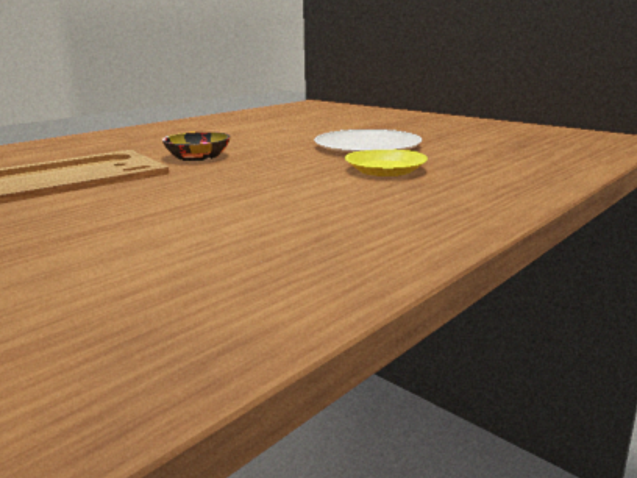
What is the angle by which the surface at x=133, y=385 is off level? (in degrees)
0
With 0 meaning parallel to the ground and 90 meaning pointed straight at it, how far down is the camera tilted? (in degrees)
21
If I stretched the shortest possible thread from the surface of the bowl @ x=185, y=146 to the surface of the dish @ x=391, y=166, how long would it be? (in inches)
6.0
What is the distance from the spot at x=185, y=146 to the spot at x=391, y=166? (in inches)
9.4
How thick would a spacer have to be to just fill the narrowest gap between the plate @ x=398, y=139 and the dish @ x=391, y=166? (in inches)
0.4
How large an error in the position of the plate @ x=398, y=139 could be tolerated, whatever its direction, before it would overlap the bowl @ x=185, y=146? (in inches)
4.3
